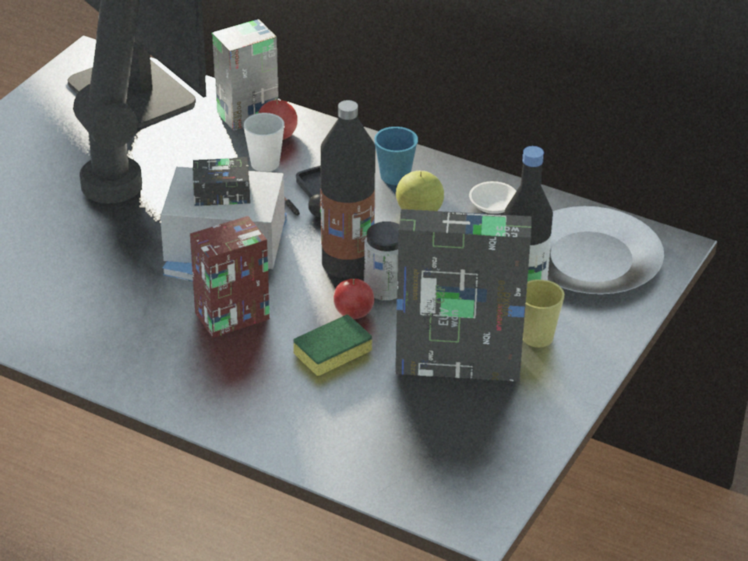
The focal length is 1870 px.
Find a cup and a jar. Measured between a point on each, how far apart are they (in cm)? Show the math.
Cup: at (395, 153), depth ≈ 322.7 cm
Jar: at (382, 259), depth ≈ 297.6 cm
Offset in the image plane ≈ 18.8 cm
Depth offset = 322.7 - 297.6 = 25.1 cm
Straight-line distance = sqrt(offset in the image plane^2 + depth offset^2) = sqrt(18.8^2 + 25.1^2) = 31.4 cm
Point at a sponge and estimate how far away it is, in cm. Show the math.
Pixel: (332, 344)
Opposite edges: (300, 359), (364, 329)
Size in the image = sqrt((364 - 300)^2 + (359 - 329)^2) = 71 px
Physical size ≈ 11.3 cm
Depth = focal length * physical size / size in the image = 1870 * 11.3 / 71 = 297.6 cm
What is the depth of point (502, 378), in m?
2.884
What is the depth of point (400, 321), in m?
2.829
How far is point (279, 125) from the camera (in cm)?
329.6
